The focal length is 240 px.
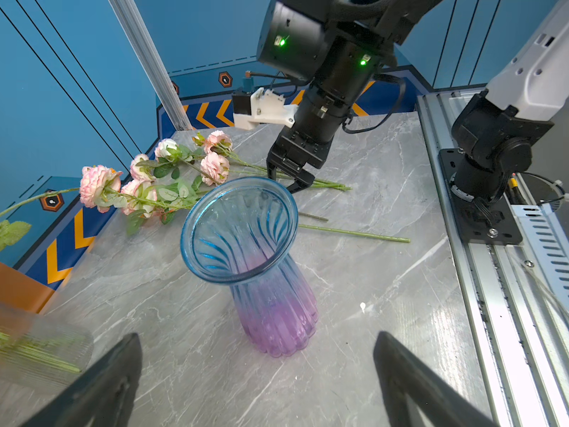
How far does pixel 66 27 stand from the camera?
47.0cm

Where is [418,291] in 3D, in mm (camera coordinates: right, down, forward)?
(183, 102, 359)

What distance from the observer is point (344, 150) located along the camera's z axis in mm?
568

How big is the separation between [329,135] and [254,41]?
47.1 cm

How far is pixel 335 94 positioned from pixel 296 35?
7.2 cm

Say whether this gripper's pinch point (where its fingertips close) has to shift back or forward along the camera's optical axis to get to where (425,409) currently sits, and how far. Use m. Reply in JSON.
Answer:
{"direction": "back", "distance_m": 0.019}

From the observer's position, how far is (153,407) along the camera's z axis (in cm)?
31.1

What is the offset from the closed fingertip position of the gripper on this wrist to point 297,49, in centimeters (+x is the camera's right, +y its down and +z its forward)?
(2.3, -19.6, 13.6)

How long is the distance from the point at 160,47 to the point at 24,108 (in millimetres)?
391

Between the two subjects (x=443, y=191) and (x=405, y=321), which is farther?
(x=443, y=191)

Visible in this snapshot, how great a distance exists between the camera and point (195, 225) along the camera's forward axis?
0.683ft

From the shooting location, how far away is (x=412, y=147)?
53.8cm

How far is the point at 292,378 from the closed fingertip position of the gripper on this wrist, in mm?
267

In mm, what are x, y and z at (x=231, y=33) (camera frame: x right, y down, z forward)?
(-141, -442, 608)

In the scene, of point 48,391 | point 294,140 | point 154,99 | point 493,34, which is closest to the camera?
point 294,140

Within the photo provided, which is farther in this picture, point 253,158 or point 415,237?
point 253,158

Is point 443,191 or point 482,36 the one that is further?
point 482,36

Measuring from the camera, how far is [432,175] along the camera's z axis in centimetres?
48.3

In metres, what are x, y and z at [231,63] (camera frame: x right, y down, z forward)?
(-0.155, -0.399, 0.662)

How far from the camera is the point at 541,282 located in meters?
0.345

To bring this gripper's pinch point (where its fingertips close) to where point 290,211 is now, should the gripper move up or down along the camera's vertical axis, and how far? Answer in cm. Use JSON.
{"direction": "up", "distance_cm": 5.1}

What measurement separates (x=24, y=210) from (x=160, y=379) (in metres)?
0.417

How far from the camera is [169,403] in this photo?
31.2 centimetres

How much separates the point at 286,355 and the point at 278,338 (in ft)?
0.167

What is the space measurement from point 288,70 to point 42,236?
583 millimetres

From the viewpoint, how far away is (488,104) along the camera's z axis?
0.340 meters

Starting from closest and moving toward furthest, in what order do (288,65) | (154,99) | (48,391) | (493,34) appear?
(288,65) → (48,391) → (493,34) → (154,99)
